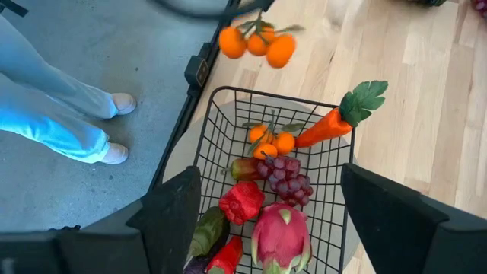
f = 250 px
<question>Pulling a blind down over this picture from the top, which disappears first: the carrot at pixel column 334, row 121 or the pink dragon fruit at pixel column 281, row 236?</question>
<answer>the carrot</answer>
<question>In a sideways sweep starting at the far left edge of the camera view, does the gripper line up with the pink dragon fruit at pixel column 281, row 236 before or after its current spot?</question>
<answer>after</answer>
